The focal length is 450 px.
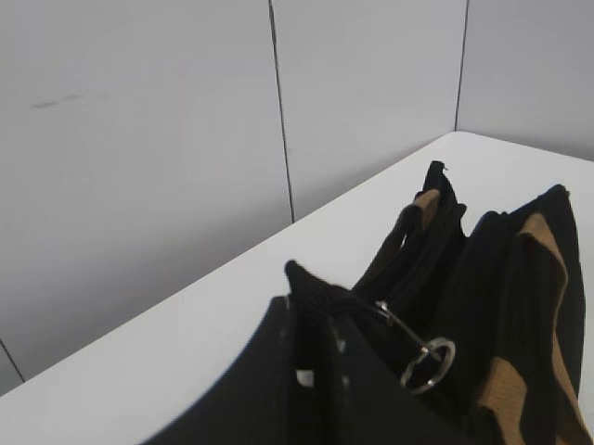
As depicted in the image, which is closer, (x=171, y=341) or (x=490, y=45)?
(x=171, y=341)

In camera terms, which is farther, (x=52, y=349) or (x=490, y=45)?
(x=490, y=45)

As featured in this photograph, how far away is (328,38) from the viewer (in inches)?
22.84

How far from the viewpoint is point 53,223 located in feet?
1.515

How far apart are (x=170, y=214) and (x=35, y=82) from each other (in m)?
0.195

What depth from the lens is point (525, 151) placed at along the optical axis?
700 millimetres

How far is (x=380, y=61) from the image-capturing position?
0.653m

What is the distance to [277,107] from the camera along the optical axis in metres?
0.572

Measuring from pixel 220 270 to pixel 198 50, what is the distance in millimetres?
245

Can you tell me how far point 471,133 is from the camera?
769mm

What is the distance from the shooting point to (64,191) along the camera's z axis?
1.493 ft

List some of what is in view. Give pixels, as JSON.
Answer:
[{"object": "ring", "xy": [428, 363]}, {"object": "bag", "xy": [520, 306]}]

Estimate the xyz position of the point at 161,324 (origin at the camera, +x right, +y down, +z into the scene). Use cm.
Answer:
(-14.3, 12.0, 47.4)

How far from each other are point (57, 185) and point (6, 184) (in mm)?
42

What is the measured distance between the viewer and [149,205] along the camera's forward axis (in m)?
0.518

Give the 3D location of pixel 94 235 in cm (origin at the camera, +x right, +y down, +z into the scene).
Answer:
(-22.1, 2.8, 49.3)

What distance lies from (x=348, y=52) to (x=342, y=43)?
0.69 inches

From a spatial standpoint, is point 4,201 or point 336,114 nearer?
point 4,201
